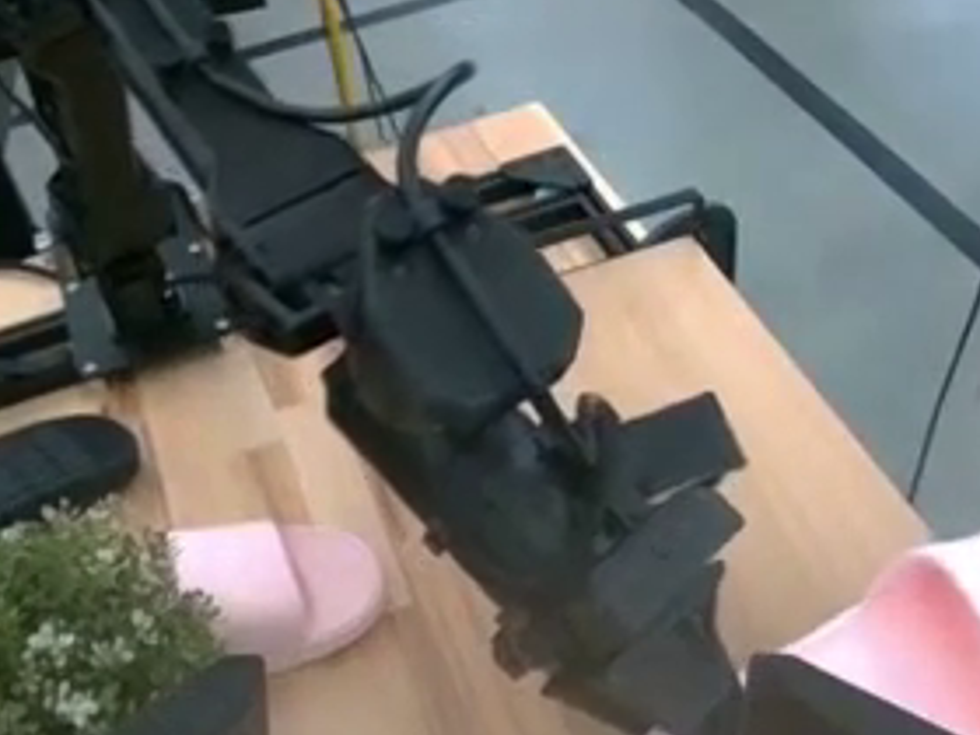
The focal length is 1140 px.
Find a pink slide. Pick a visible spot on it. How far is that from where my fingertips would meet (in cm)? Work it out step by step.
Where the fingertips would meet: at (520, 690), depth ≈ 10.9 cm
Pink slide: at (288, 575), depth ≈ 70.0 cm
Ahead = object depth − fingertip depth = 70.0 − 10.9 = 59.1 cm
Right of the fingertips ≈ -8.6 cm
Down from the fingertips ≈ 2.9 cm
Total distance = √(ahead² + right² + down²) = √(59.1² + (-8.6)² + 2.9²) = 59.8 cm
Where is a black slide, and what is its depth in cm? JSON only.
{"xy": [61, 460], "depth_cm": 79.1}
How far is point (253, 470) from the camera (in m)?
0.818
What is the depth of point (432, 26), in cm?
295.0
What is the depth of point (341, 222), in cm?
42.3
